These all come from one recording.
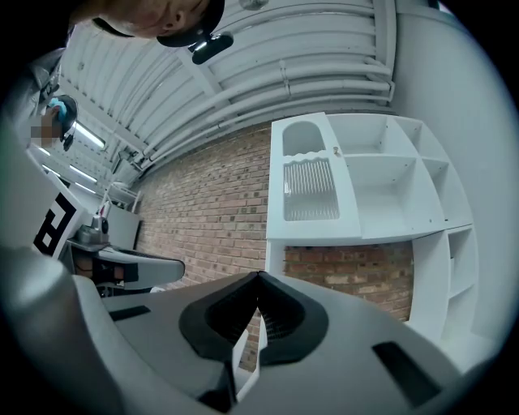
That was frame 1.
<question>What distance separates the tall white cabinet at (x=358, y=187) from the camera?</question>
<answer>56.1 cm.</answer>
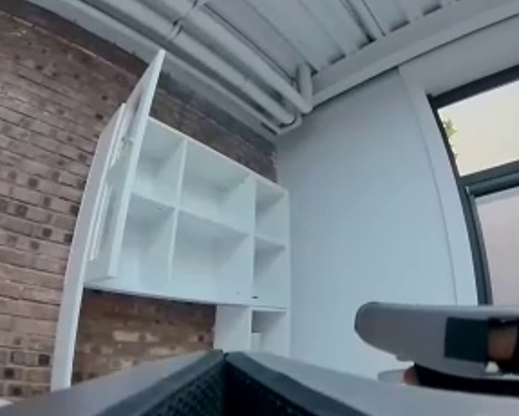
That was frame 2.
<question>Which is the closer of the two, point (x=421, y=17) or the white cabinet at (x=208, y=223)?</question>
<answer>The white cabinet at (x=208, y=223).</answer>
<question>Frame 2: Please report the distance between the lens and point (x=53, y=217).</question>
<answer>86.6 cm.</answer>
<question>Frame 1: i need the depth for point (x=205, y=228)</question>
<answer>92.8 cm.</answer>
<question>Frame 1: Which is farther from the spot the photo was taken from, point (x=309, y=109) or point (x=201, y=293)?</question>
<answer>Point (x=309, y=109).</answer>
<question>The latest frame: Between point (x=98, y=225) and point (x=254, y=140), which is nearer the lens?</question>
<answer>Point (x=98, y=225).</answer>
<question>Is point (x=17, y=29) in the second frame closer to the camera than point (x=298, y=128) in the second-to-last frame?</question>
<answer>No.</answer>
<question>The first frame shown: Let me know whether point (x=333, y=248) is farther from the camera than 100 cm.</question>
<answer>No.</answer>
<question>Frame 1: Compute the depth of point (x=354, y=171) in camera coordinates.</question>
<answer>47.0 cm.</answer>
